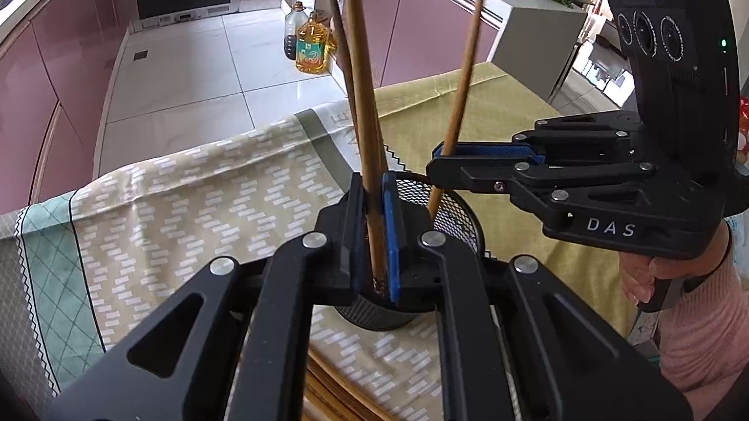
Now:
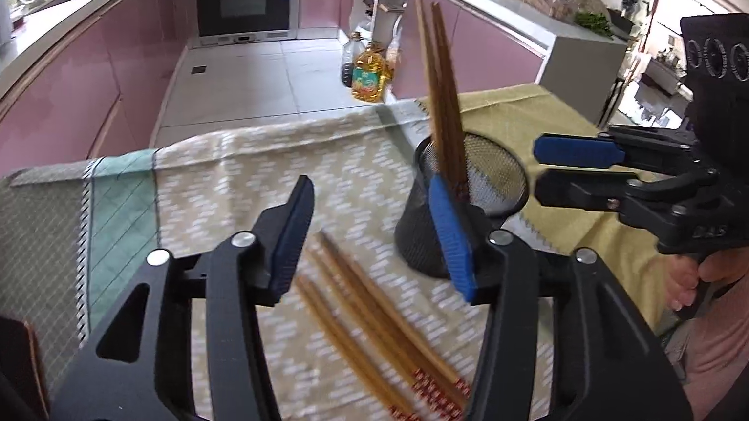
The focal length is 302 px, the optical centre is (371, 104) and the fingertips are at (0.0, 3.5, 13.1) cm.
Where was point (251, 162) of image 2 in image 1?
[164, 203]
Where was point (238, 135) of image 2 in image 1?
[147, 169]
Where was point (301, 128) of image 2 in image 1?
[213, 153]
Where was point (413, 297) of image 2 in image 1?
[355, 354]
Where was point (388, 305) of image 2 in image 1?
[325, 364]
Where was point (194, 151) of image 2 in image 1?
[105, 195]
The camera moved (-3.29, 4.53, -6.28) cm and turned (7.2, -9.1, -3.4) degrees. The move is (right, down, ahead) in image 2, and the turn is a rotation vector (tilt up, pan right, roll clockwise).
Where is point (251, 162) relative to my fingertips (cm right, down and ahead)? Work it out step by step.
Match in image 1: (164, 203)
Lens distortion: too large to triangulate
Depth by eye: about 28.8 cm
Right of the camera: about -12.2 cm
Down from the camera: about 6.0 cm
From the fingertips = (right, down, depth) - fingertips = (-12.2, 6.0, 28.8) - (0.0, 3.5, 13.1) = (-12.2, 2.5, 15.7) cm
Between the fingers? no
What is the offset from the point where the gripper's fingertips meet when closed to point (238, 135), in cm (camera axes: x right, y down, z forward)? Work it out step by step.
Match in image 1: (147, 169)
Lens distortion: too large to triangulate
Depth by eye: about 30.6 cm
Right of the camera: about -14.5 cm
Down from the camera: about 3.3 cm
From the fingertips = (right, down, depth) - fingertips = (-14.5, 3.3, 30.6) - (0.0, 3.5, 13.1) = (-14.5, -0.2, 17.5) cm
Between the fingers? no
